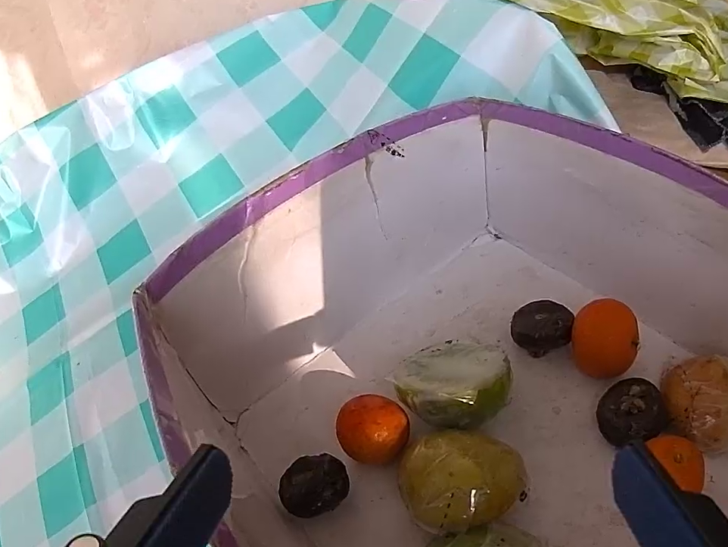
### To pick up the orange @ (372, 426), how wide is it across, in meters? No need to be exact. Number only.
0.04

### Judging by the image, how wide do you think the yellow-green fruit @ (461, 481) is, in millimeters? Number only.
58

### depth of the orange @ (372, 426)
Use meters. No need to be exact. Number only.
0.22

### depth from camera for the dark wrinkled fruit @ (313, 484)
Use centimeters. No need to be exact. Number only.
21

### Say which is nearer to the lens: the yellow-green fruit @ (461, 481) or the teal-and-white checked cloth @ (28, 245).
yellow-green fruit

